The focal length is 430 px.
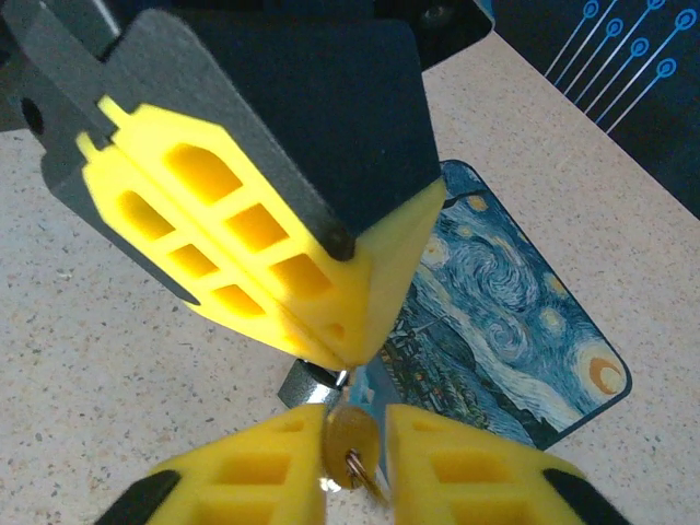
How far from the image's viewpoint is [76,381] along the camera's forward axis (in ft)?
0.761

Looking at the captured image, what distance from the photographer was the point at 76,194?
2.96 inches

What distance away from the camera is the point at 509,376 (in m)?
0.209

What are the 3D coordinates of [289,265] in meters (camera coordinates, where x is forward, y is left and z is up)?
(0.074, 0.011, 0.000)

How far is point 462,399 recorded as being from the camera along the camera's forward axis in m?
0.197

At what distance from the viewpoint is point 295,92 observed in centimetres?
5.6

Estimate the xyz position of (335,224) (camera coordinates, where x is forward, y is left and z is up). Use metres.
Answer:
(0.061, 0.002, 0.006)

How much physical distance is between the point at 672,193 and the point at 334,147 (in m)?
0.550

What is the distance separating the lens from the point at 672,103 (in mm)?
447

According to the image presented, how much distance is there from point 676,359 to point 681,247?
0.458 feet

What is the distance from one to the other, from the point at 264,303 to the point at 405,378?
130 millimetres

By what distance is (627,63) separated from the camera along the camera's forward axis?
0.471m

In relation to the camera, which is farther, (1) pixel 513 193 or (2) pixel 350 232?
(1) pixel 513 193

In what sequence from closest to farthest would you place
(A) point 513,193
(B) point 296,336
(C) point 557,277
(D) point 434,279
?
(B) point 296,336
(D) point 434,279
(C) point 557,277
(A) point 513,193

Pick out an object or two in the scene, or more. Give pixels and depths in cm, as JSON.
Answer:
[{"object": "little brass padlock", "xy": [350, 446], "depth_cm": 9.0}, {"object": "swirl-painted box", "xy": [514, 317], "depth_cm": 22.9}]

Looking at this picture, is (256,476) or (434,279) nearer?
(256,476)

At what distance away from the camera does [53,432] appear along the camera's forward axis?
0.217 m

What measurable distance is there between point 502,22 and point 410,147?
2.057ft
